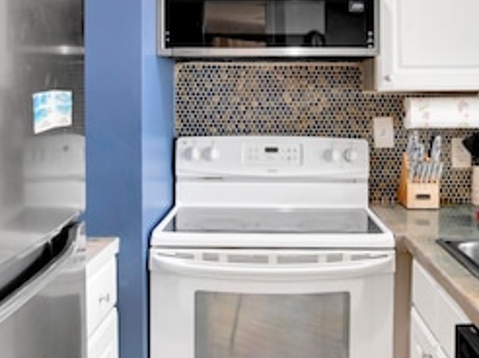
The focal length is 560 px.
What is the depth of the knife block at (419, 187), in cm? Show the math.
Endpoints: (407, 152), (407, 210)
Real span ≈ 23.4 cm
Span in the image = 210 − 152 = 58 px
Depth = focal length × real span / span in the image = 560 × 23.4 / 58 = 225.9 cm
